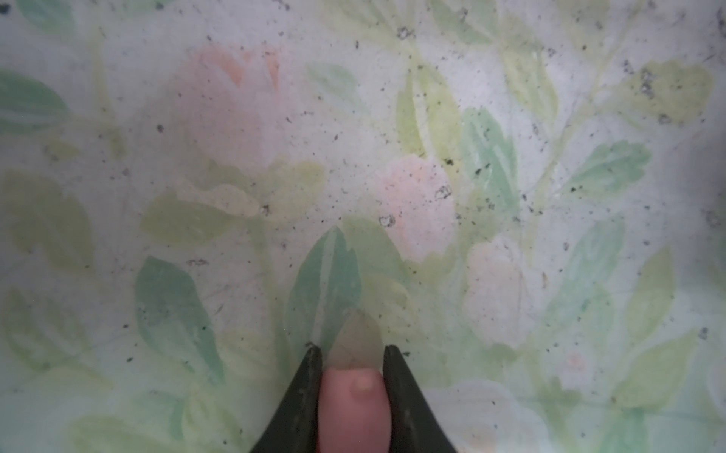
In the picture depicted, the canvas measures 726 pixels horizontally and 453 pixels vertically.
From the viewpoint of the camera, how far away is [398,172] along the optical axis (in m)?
0.102

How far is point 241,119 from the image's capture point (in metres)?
0.094

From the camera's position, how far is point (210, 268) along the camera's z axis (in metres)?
0.093

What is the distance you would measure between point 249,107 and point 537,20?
0.125 m

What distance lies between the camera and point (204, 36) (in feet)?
0.303

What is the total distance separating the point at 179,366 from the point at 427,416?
0.284 feet

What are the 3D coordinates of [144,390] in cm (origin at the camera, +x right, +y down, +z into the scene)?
(-7.5, 5.8, 9.1)

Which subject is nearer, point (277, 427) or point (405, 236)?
point (277, 427)

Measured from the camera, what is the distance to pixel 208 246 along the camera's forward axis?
0.093 metres

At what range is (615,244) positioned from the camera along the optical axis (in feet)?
0.375

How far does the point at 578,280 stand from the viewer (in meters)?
0.112

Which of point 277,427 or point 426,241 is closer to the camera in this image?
point 277,427

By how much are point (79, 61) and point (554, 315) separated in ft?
0.672

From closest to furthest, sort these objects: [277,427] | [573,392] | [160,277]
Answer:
1. [277,427]
2. [160,277]
3. [573,392]

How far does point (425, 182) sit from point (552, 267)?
67 mm

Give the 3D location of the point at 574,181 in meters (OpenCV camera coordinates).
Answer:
(0.097, -0.015, 0.111)

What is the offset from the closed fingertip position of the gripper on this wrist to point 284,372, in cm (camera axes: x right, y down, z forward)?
(-2.6, 0.4, 0.3)

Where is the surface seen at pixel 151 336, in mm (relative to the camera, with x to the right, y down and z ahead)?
(-72, 40, 91)

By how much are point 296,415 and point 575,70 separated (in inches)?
6.35

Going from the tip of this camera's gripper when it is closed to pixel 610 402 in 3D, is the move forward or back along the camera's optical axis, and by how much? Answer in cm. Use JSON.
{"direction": "forward", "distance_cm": 2.1}

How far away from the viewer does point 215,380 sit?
0.307 feet

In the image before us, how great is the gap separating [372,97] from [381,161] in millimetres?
24

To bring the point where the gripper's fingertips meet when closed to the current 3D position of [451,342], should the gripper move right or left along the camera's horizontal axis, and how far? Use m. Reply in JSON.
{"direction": "right", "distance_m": 0.041}

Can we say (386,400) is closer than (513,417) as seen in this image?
Yes

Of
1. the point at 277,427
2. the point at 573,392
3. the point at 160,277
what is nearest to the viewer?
the point at 277,427

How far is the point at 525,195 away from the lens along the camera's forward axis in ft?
0.356

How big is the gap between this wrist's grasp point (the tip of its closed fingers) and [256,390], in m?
0.037
